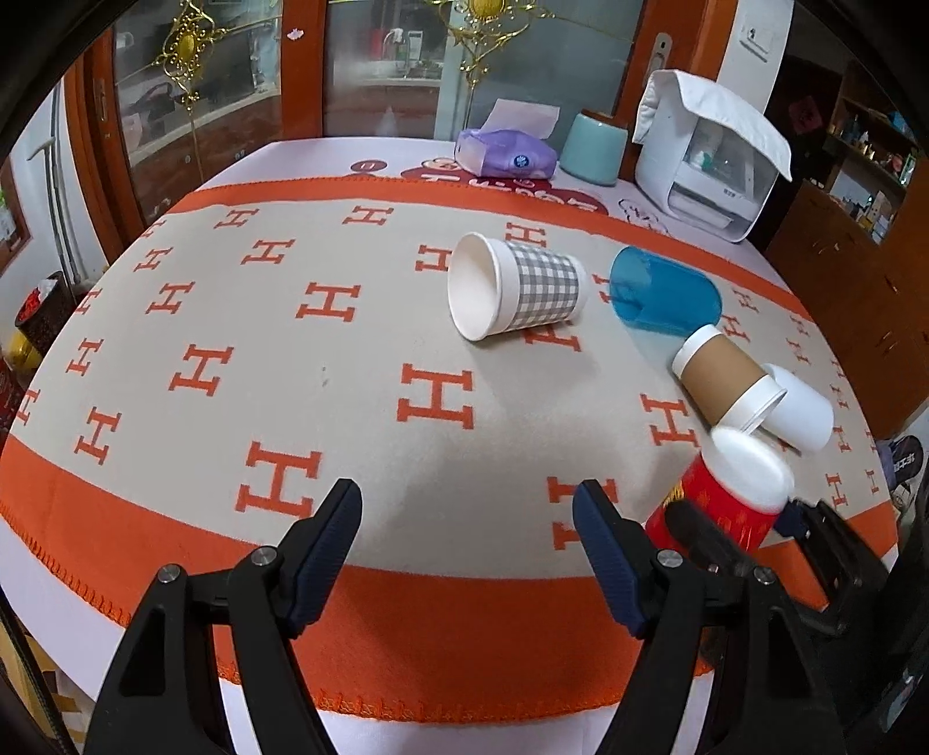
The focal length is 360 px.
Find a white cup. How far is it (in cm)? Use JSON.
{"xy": [504, 287], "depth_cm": 20.3}
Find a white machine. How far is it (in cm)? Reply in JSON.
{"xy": [711, 174], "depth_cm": 42.5}
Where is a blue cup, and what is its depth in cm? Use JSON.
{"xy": [659, 294], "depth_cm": 25.6}
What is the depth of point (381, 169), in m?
0.441
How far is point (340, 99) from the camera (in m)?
0.513
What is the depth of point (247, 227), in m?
0.315
